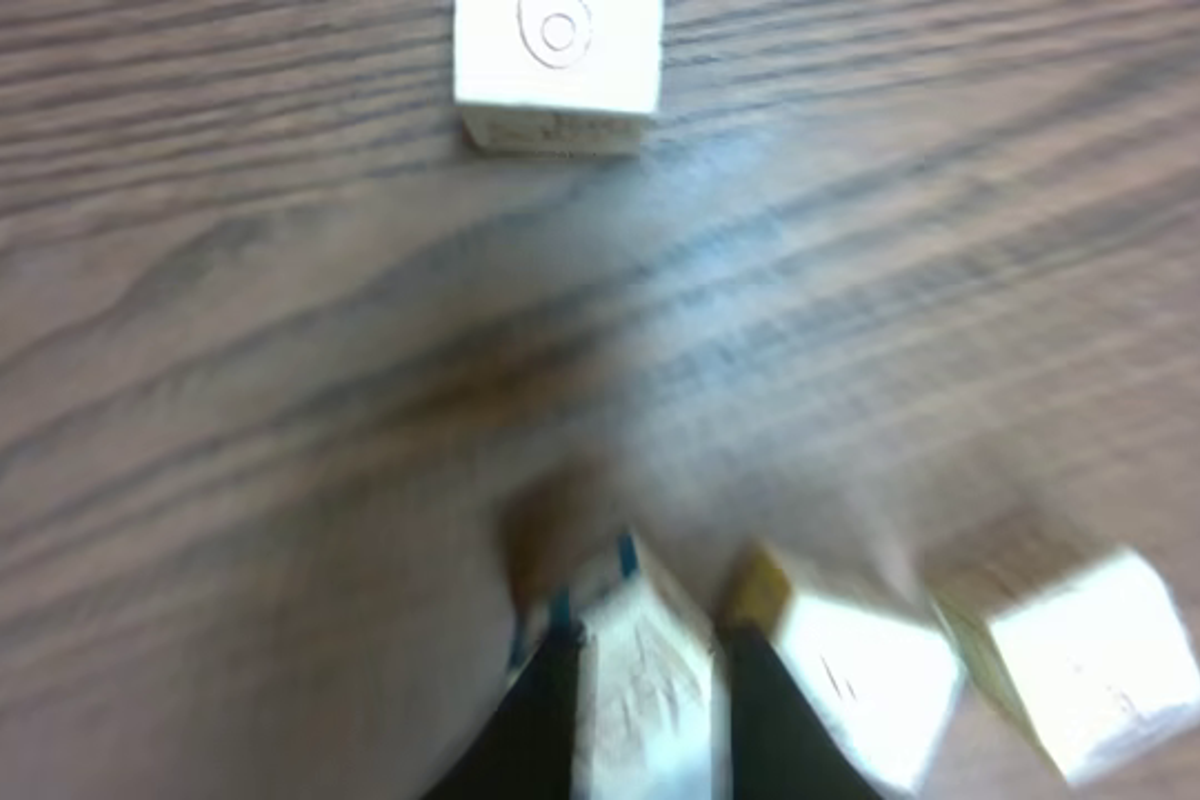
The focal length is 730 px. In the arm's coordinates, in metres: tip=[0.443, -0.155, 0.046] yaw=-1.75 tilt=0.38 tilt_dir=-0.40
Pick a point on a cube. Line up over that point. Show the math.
Cube: pixel (1056, 607)
Spot straight below the gripper: (622, 590)
Gap right in the image ≈ 0.075 m
Gap up in the image ≈ -0.004 m
Image right, in the arm's axes = (cos(yaw), sin(yaw)) = (cos(-1.75), sin(-1.75)) = (-0.178, -0.984)
Image up, in the arm's axes = (-sin(yaw), cos(yaw)) = (0.984, -0.178)
Move = gap right · image right + gap up · image up = 0.075 · (-0.178, -0.984) + (-0.004) · (0.984, -0.178) = (-0.017, -0.073) m
Goal = tip + move = (0.443, -0.155) + (-0.017, -0.073) = (0.426, -0.228) m
Length of the move = √((-0.017)² + (-0.073)²) = 0.075 m
Lined up to begin with (within 0.02 m)? 0.075 ≥ 0.02, so no
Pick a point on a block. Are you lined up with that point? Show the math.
Block: pixel (558, 56)
Spot straight below the gripper: (622, 590)
Gap right in the image ≈ -0.010 m
Gap up in the image ≈ 0.084 m
Image right, in the arm's axes = (cos(yaw), sin(yaw)) = (cos(-1.75), sin(-1.75)) = (-0.178, -0.984)
Image up, in the arm's axes = (-sin(yaw), cos(yaw)) = (0.984, -0.178)
Move = gap right · image right + gap up · image up = -0.010 · (-0.178, -0.984) + 0.084 · (0.984, -0.178) = (0.084, -0.005) m
Goal = tip + move = (0.443, -0.155) + (0.084, -0.005) = (0.527, -0.160) m
Length of the move = √(0.084² + (-0.005)²) = 0.084 m
Lined up (within 0.02 m)? 0.084 ≥ 0.02, so no
